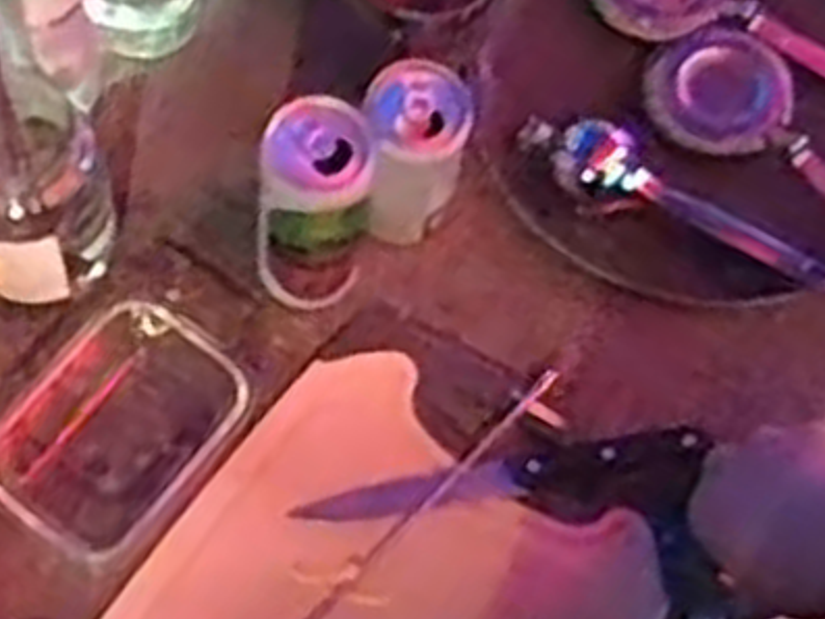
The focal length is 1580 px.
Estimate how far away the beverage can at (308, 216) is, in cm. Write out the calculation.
Endpoints: (317, 94), (312, 311)
Physical size ≈ 11.6 cm
Apparent size = sqrt((317 - 312)^2 + (311 - 94)^2) = 217 px
Distance from the camera = focal length * physical size / apparent size = 1580 * 11.6 / 217 = 84.5 cm
